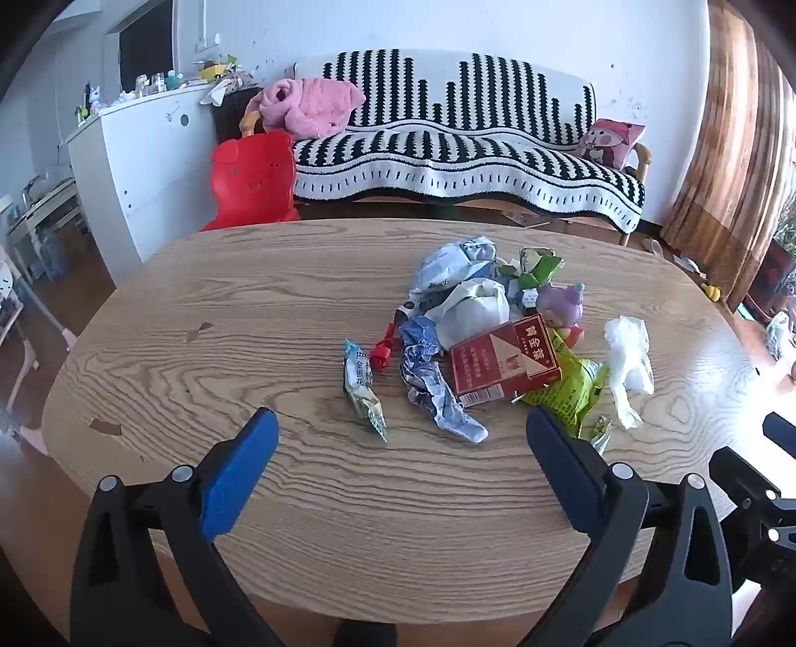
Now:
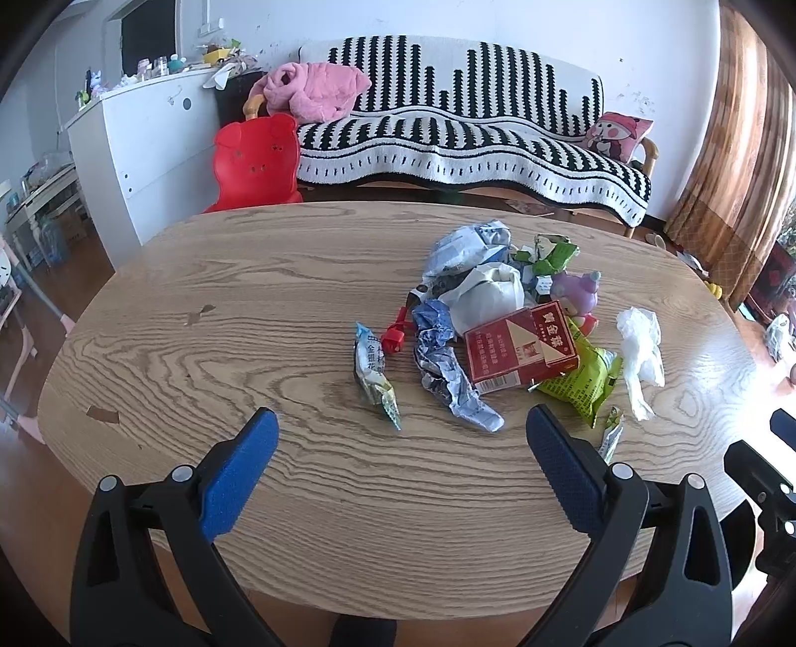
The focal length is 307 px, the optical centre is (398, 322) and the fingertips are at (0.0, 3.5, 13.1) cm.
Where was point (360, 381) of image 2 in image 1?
[349, 395]
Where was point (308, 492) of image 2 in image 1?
[300, 501]
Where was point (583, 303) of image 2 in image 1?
[568, 315]
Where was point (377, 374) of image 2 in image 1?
[365, 389]
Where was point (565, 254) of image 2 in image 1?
[550, 266]
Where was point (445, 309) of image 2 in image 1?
[431, 325]
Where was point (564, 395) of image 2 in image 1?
[549, 406]
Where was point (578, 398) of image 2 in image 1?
[562, 409]
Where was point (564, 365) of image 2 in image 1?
[546, 377]
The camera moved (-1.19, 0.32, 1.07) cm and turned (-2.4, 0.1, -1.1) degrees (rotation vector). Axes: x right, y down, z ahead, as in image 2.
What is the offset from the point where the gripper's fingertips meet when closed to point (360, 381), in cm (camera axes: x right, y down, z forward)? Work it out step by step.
In image 1: (349, 395)
Lens distortion: too large to triangulate
Depth ≈ 24.4 cm
Right of the camera = (x − centre x) × depth / focal length = (360 − 398) × 24.4 / 307 = -3.0 cm
Down from the camera = (y − centre y) × depth / focal length = (381 − 322) × 24.4 / 307 = 4.7 cm
From the fingertips = (right, down, depth) − fingertips = (-3.0, 4.7, 24.4) − (0.0, 3.5, 13.1) = (-3.0, 1.2, 11.3) cm
If I closed now, would that point be between the fingertips? no
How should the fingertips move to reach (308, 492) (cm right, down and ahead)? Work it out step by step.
In image 1: (300, 501)
Lens distortion: too large to triangulate
Depth ≈ 18.6 cm
Right of the camera ≈ -6.4 cm
Down from the camera ≈ 12.1 cm
From the fingertips = (right, down, depth) − fingertips = (-6.4, 12.1, 18.6) − (0.0, 3.5, 13.1) = (-6.4, 8.6, 5.5) cm
If I closed now, would that point be between the fingertips? no
